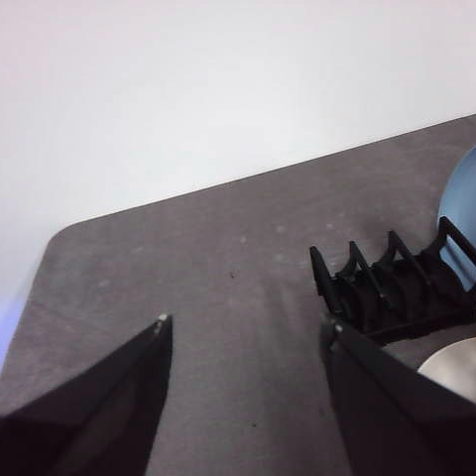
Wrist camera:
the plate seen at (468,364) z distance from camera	18.6 inches
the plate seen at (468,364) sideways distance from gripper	Right by 9.1 inches
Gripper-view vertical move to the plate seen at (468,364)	Down
